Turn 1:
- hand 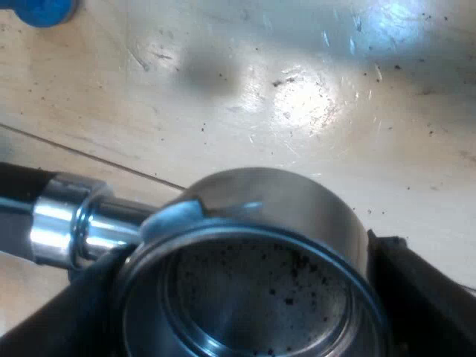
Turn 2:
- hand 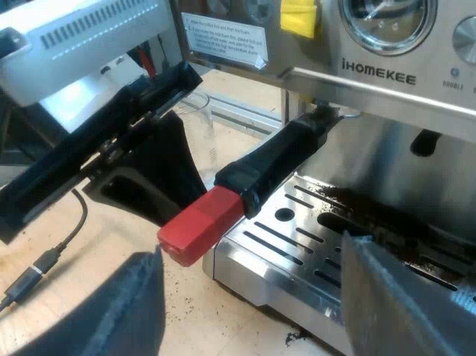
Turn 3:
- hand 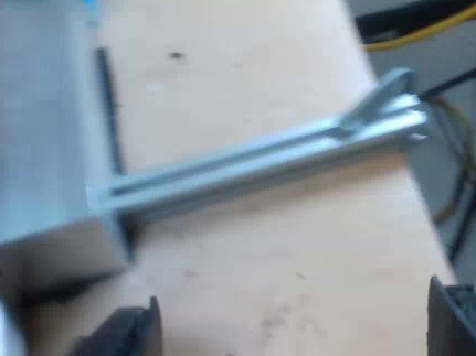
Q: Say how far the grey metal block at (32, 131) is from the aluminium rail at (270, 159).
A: 0.172m
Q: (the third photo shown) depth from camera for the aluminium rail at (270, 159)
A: 0.508m
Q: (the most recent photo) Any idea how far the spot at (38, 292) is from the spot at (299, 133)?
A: 0.226m
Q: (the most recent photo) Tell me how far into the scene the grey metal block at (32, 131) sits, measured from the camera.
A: 0.497m
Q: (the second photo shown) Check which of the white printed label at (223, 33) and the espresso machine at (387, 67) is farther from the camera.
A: the white printed label
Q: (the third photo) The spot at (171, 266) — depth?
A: 0.505m
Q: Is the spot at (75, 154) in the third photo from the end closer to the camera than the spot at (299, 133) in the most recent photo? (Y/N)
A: Y
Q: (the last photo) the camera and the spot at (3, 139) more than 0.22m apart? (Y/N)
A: Y
